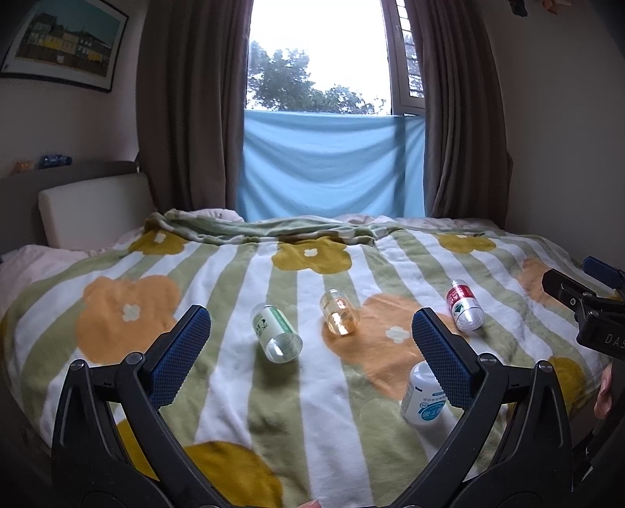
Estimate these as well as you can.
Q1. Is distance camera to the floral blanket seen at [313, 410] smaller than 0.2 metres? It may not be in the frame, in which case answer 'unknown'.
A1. nope

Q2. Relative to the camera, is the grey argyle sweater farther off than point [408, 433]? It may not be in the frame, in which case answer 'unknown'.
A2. unknown

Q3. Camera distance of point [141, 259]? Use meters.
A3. 0.587 metres

